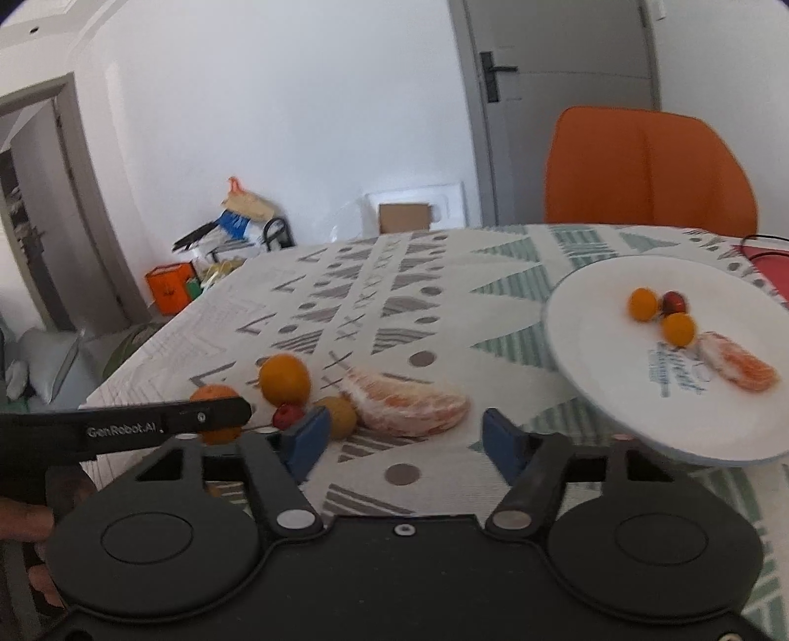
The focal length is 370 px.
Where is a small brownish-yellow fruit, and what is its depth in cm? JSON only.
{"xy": [343, 414], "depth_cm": 20.5}
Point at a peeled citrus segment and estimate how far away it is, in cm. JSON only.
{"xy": [390, 406], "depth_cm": 20.3}
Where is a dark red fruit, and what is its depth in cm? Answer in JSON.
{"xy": [675, 303], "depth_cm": 21.5}
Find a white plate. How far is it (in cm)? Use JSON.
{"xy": [697, 417], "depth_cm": 15.8}
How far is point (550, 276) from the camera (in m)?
0.32
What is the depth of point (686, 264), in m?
0.23
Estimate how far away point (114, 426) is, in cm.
11.2
